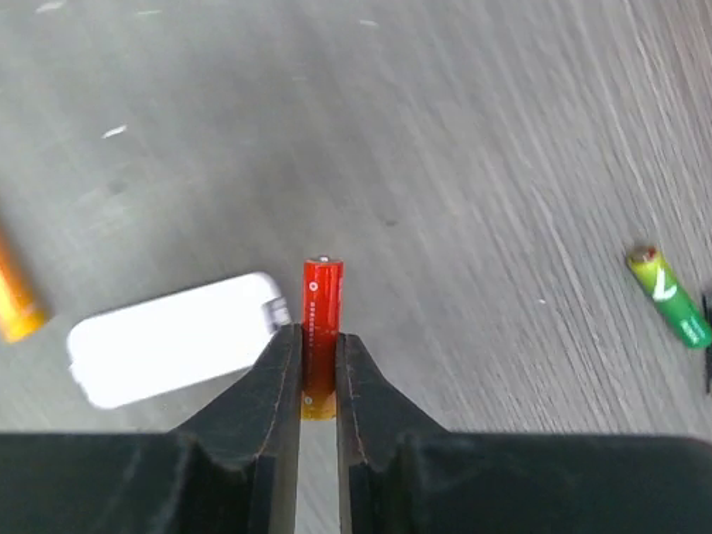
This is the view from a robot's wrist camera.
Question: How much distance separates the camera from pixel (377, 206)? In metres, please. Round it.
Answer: 0.17 metres

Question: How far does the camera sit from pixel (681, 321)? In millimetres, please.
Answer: 194 millimetres

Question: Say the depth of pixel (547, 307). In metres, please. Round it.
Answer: 0.19 metres

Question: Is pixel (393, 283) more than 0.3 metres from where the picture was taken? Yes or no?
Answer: no

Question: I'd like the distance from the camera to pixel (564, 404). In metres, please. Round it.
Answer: 0.20 metres

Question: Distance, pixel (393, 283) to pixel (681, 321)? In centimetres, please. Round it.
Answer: 10 centimetres

